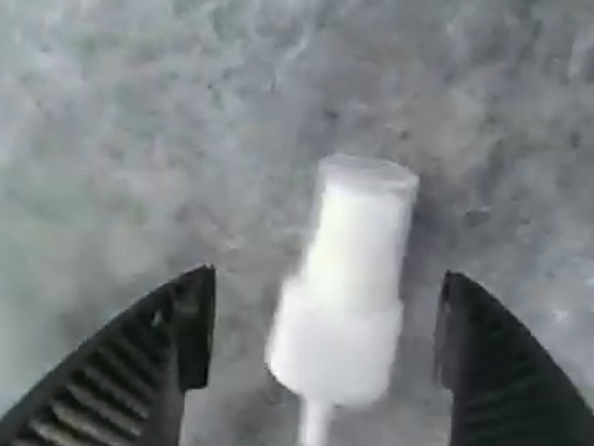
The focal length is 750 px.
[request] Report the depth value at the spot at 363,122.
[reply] 0.161 metres.
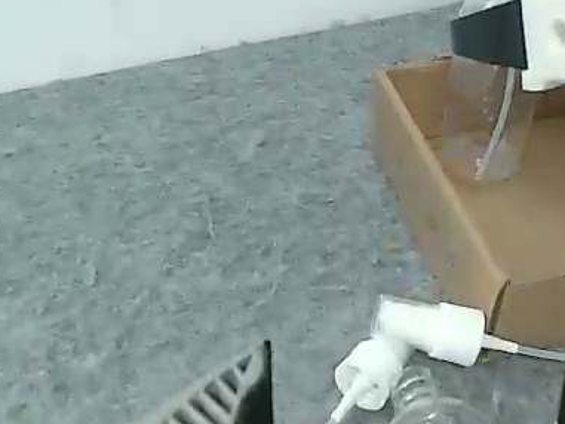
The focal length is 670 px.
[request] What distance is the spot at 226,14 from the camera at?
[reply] 0.447 metres.
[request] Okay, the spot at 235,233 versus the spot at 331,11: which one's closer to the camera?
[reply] The spot at 235,233.
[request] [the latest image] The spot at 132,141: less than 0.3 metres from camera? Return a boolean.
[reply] False
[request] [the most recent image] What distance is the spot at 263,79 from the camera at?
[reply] 0.402 metres.
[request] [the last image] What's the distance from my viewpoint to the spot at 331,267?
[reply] 0.288 metres.
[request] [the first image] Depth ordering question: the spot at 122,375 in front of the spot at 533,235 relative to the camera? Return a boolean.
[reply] True
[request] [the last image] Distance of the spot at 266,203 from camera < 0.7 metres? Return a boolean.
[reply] True
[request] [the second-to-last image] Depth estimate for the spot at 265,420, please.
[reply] 0.185 metres.
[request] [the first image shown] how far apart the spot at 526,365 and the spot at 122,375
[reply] 0.058 metres.
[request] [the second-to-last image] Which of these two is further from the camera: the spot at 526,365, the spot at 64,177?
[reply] The spot at 64,177.
